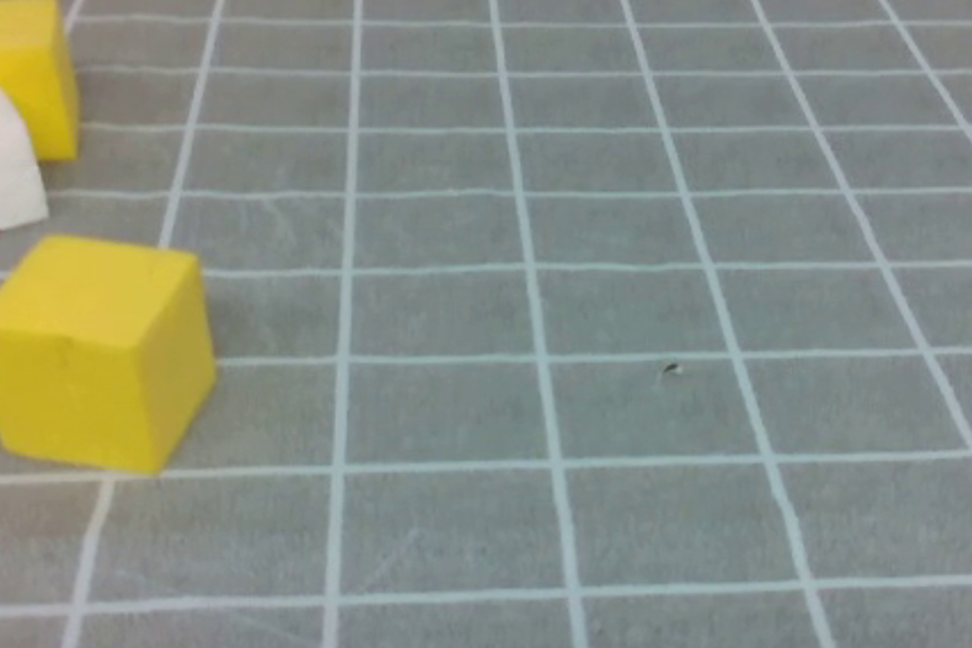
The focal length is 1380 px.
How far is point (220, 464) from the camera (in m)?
0.305
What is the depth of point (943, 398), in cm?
33.4
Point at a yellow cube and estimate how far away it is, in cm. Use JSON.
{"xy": [92, 341], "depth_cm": 28.0}
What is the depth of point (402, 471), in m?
0.305
